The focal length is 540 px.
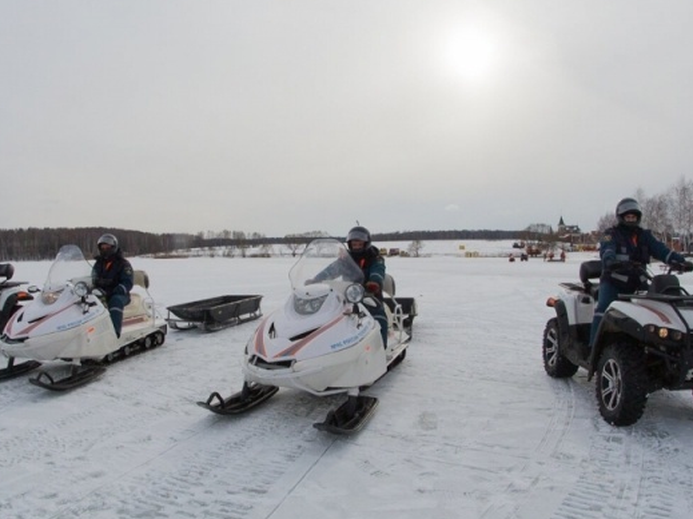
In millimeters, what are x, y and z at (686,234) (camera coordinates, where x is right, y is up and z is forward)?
(32835, 2306, 54879)

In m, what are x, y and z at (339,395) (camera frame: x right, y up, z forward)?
(-0.08, -1.42, 5.57)

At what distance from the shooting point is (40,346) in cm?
597

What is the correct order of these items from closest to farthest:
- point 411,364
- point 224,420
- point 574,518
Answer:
point 574,518 → point 224,420 → point 411,364

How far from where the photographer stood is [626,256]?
18.1 feet

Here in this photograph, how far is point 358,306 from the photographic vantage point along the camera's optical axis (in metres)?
5.31

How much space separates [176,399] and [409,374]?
9.11ft

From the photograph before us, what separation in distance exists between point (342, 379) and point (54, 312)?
3755mm

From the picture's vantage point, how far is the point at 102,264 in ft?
24.3

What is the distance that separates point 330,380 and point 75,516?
2209 millimetres

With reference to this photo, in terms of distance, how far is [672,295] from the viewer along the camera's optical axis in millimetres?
4804

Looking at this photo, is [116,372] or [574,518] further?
[116,372]

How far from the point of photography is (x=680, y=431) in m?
4.54

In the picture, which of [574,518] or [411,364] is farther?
[411,364]

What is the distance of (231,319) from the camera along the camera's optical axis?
10397 millimetres

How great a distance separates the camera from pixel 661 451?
13.6 ft

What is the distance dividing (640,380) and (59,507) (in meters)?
4.46

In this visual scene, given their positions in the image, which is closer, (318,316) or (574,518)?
(574,518)

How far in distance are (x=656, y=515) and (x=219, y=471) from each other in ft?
9.25

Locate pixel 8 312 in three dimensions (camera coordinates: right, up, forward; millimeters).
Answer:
(-5213, -826, 8054)

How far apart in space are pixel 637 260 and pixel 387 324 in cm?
256

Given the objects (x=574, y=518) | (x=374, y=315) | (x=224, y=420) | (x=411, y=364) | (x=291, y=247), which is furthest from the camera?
(x=291, y=247)

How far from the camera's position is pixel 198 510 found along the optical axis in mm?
3272
